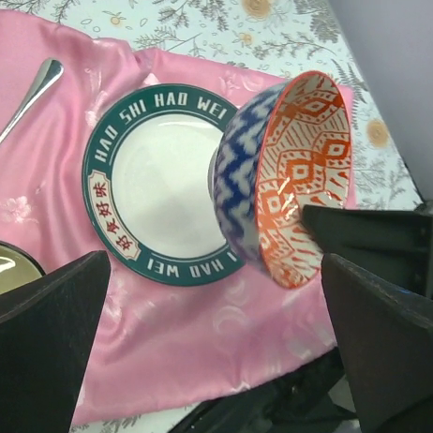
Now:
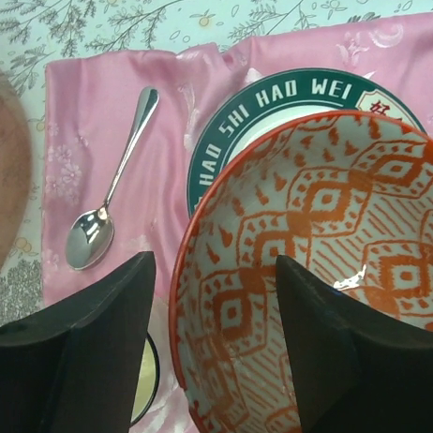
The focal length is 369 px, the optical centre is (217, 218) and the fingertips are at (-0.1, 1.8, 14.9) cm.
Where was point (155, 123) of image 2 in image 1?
[54, 93]
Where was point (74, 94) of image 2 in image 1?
out of view
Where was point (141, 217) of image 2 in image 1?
[26, 179]
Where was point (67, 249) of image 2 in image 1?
out of view
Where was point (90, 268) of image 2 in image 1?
out of view
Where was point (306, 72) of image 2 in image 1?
[196, 90]
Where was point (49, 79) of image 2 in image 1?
out of view
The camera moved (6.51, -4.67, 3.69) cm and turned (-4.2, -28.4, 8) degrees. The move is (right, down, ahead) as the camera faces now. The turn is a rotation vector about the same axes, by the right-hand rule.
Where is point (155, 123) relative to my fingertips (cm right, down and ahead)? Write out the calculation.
In image 1: (54, 93)
Lens distortion: small
Without the rotation = (54, 93) rotated by (4.2, 28.4, -8) degrees = (228, 85)
Disparity in x = 228 - 155 = 73 px
Pixels from centre = 228 - 217 = 11 px
Depth = (focal length · move right - pixels from centre · move ahead) / disparity = (369 · 6.51 - 11 · 3.69) / 73 = (2402.19 - 40.59) / 73 = 2361.6 / 73 = 32.4 cm
Right of the camera = (x - centre x) · depth / focal length = (155 - 217) · 32.4 / 369 = -5.4 cm
Down from the camera = (y - centre y) · depth / focal length = (123 - 218) · 32.4 / 369 = -8.3 cm
From the fingertips = (right, down, depth) - fingertips = (-5.4, -8.3, 32.4) - (-0.1, 1.8, 14.9) = (-5.3, -10.1, 17.5) cm
Between the fingers? no
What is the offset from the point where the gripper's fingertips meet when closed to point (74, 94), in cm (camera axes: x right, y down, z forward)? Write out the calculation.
In image 1: out of view, so can't triangulate
Estimated depth ≈ 32.0 cm
Right of the camera = (x - centre x) · depth / focal length = (74 - 217) · 32.0 / 369 = -12.4 cm
Down from the camera = (y - centre y) · depth / focal length = (94 - 218) · 32.0 / 369 = -10.8 cm
From the fingertips = (right, down, depth) - fingertips = (-12.4, -10.8, 32.0) - (-0.1, 1.8, 14.9) = (-12.3, -12.6, 17.1) cm
Between the fingers? no
